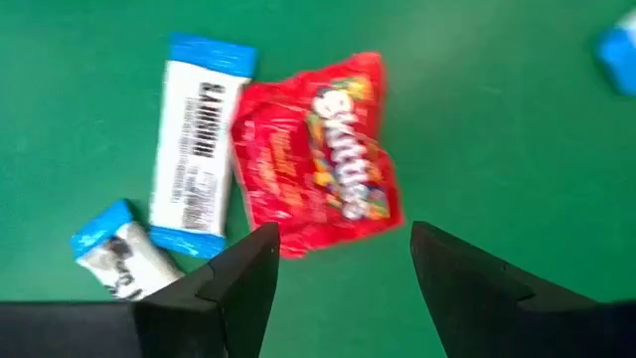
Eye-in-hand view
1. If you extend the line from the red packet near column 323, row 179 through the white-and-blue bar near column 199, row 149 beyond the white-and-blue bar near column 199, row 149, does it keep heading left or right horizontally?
left
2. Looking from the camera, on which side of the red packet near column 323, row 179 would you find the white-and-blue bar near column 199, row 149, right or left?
left
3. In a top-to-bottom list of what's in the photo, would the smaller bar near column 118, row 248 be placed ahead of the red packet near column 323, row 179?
no
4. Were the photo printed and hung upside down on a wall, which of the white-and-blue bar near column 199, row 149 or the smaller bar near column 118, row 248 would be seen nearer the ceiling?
the smaller bar
